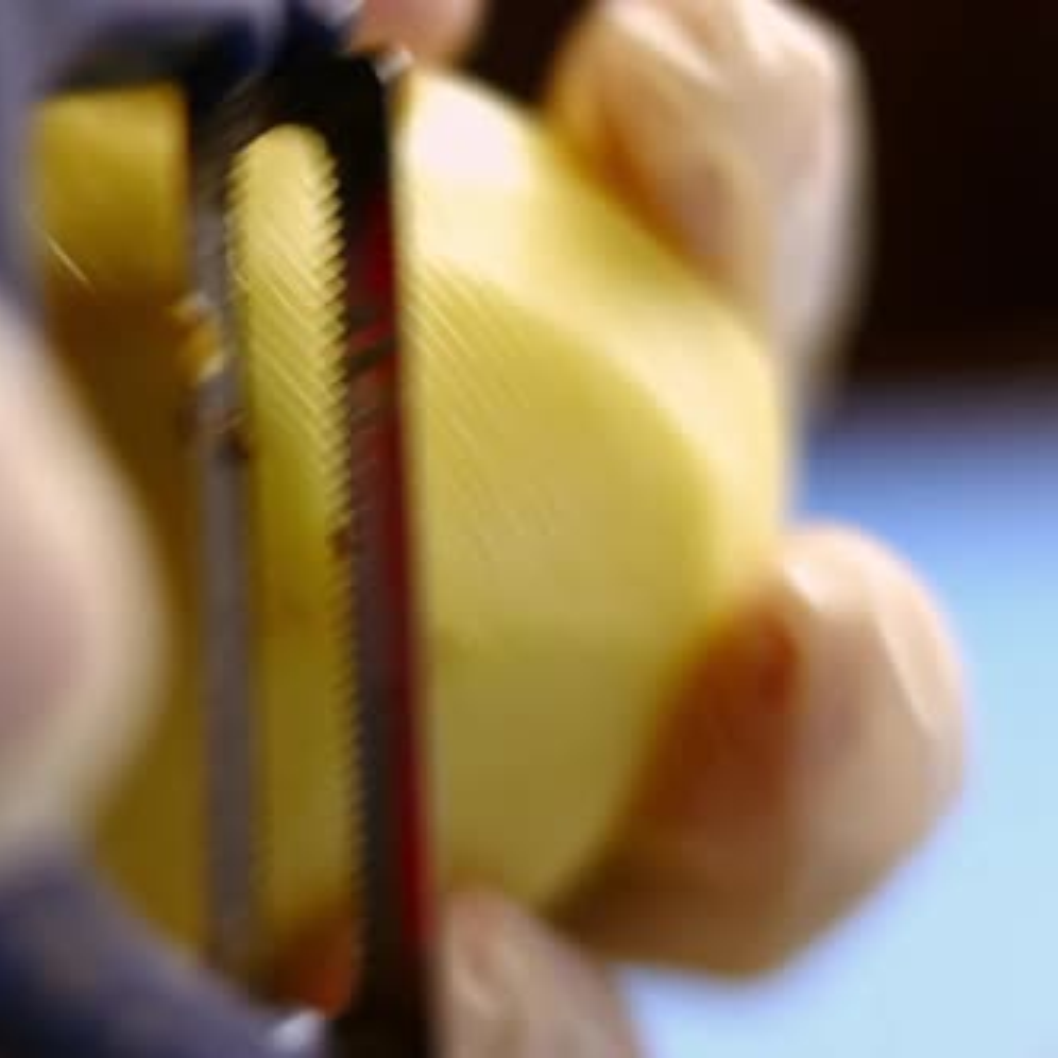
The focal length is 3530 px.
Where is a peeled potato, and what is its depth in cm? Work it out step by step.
Location: (508, 479)
Endpoints: (291, 135), (584, 868)
Size in the image = √((584 − 291)² + (868 − 135)²) = 789 px
Real size ≈ 5.6 cm
Depth = focal length × real size / size in the image = 3530 × 5.6 / 789 = 25.1 cm
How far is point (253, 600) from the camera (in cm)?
23.5
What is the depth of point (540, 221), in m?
0.258
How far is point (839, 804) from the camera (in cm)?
27.0
